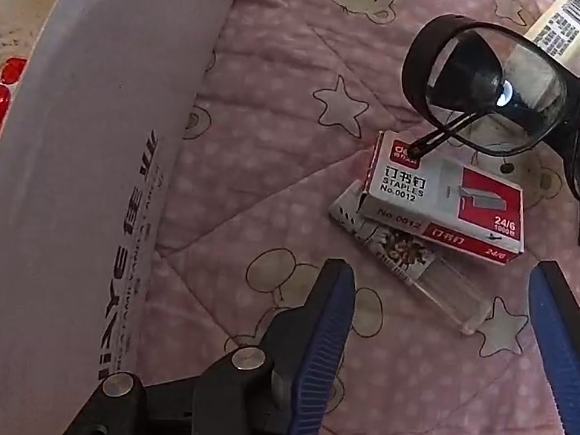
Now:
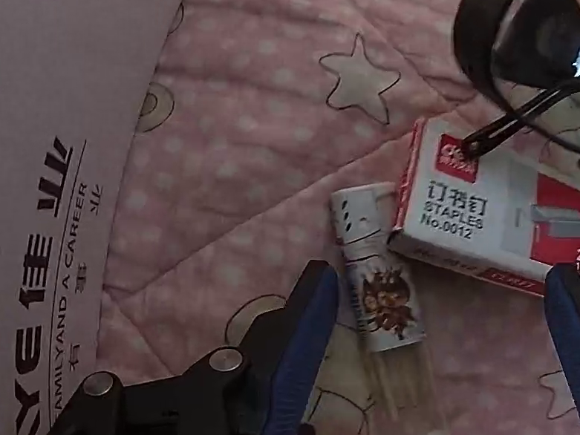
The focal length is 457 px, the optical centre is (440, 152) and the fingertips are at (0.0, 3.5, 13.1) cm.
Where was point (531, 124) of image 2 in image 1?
[455, 133]
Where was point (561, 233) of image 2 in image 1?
[482, 205]
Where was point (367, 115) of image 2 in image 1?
[346, 131]
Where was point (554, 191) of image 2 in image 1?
[477, 179]
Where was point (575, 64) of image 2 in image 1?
[500, 96]
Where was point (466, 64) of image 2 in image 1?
[410, 95]
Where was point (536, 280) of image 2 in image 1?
[465, 237]
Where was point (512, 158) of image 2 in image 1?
[446, 158]
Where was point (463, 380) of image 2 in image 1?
[413, 317]
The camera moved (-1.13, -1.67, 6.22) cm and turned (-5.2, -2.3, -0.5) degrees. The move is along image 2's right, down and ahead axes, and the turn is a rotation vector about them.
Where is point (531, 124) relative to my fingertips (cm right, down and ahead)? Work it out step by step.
In image 1: (455, 133)
Lens distortion: small
With the camera's turn undone = (455, 133) rotated by (5.2, 2.3, 0.5) degrees = (474, 91)
Disparity in x = 474 - 531 = -57 px
Pixels from centre = 474 - 440 = 34 px
Depth = (focal length × move right - pixels from centre × move ahead) / disparity = (457 × (-1.13) - 34 × 6.22) / (-57) = (-516.41 - 211.48) / (-57) = -727.89 / (-57) = 12.8 cm
Right of the camera = (x - centre x) × depth / focal length = (531 - 440) × 12.8 / 457 = 2.5 cm
Down from the camera = (y - centre y) × depth / focal length = (124 - 152) × 12.8 / 457 = -0.8 cm
From the fingertips = (right, down, depth) - fingertips = (2.5, -0.8, 12.8) - (0.0, 3.5, 13.1) = (2.5, -4.3, -0.3) cm
Would closing now pinch that exact spot? no
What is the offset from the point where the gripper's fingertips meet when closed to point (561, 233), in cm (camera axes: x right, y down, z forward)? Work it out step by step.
In image 1: (482, 205)
Lens distortion: small
With the camera's turn undone = (482, 205) rotated by (5.2, 2.3, 0.5) degrees = (500, 164)
Disparity in y = 164 - 233 = -69 px
Pixels from centre = 164 - 152 = 12 px
Depth = (focal length × move down - pixels from centre × move ahead) / disparity = (457 × (-1.67) - 12 × 6.22) / (-69) = (-763.19 - 74.64) / (-69) = -837.83 / (-69) = 12.1 cm
Right of the camera = (x - centre x) × depth / focal length = (561 - 440) × 12.1 / 457 = 3.2 cm
Down from the camera = (y - centre y) × depth / focal length = (233 - 152) × 12.1 / 457 = 2.1 cm
From the fingertips = (right, down, depth) - fingertips = (3.2, 2.1, 12.1) - (0.0, 3.5, 13.1) = (3.2, -1.4, -1.0) cm
Would closing now pinch that exact spot? maybe
